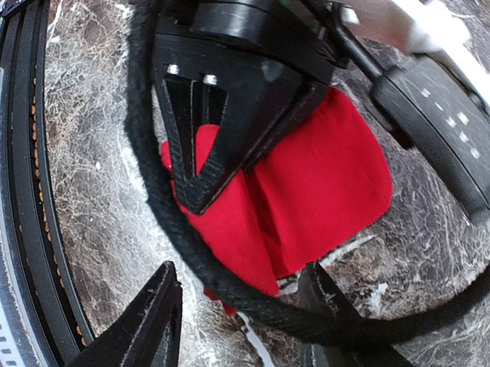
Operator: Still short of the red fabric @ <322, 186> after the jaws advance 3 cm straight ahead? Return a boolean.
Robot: True
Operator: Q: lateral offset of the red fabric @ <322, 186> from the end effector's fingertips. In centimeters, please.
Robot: Right 4.3 cm
